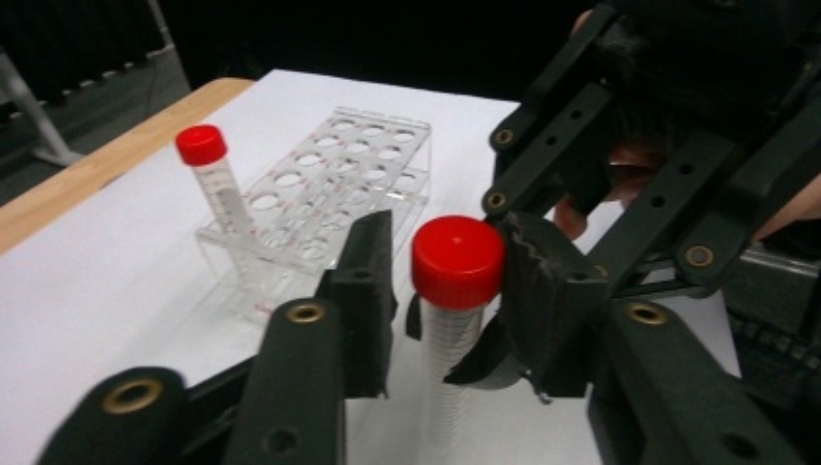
The distance between the lens and the red cap at pixel 457,248 is 90mm.
Measured across, the red cap at pixel 457,248 comes to 19mm.
